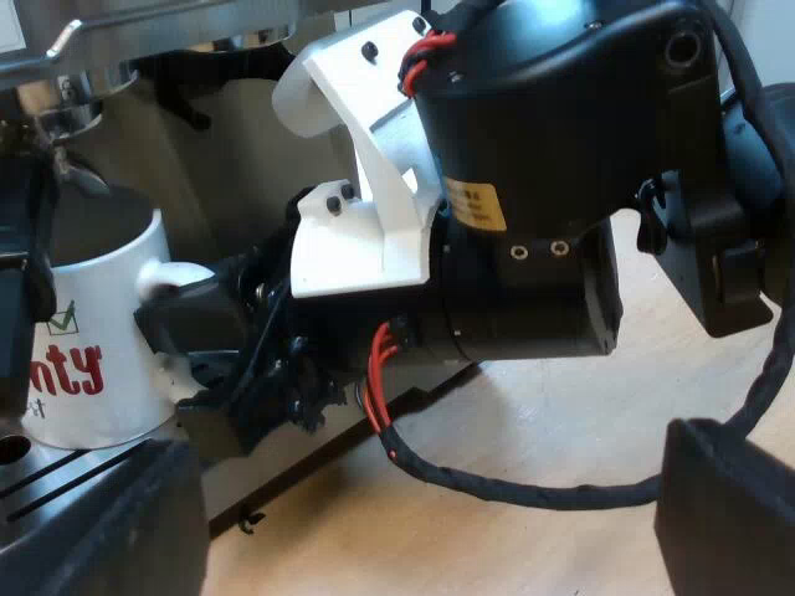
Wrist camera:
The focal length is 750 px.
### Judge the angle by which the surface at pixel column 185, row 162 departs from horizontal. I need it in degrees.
87

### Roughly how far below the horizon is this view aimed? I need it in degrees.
34

